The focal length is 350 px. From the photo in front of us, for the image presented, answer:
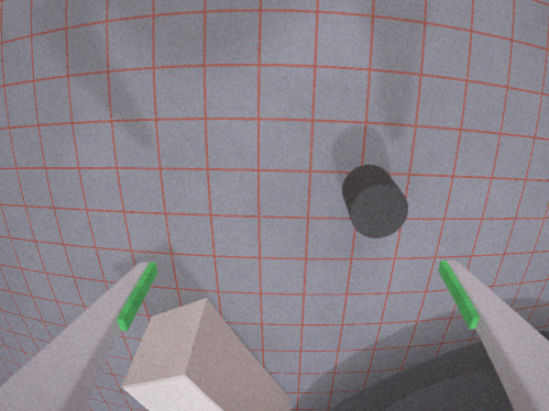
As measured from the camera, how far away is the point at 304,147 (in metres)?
0.14

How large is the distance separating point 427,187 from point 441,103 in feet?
0.12

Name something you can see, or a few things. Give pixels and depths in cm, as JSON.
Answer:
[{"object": "plate", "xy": [428, 409], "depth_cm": 20.8}, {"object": "block", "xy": [208, 385], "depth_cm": 13.6}, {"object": "cap", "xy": [374, 201], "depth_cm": 12.1}]

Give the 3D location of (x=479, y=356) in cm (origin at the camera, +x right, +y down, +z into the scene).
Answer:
(12.0, 9.2, 17.1)

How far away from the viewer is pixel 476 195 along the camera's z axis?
0.14 meters

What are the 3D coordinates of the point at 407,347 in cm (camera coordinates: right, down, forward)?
(7.7, 8.4, 18.4)

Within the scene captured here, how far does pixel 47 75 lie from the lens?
12.7 cm

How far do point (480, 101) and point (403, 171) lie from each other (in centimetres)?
4.6

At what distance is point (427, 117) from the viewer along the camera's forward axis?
13.0cm

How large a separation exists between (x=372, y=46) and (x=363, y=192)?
5.6 centimetres

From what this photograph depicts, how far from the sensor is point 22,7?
114mm

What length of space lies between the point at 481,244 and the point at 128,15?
0.628 feet

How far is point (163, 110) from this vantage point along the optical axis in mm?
133

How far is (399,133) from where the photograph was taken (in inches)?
5.24

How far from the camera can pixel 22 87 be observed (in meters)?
0.13
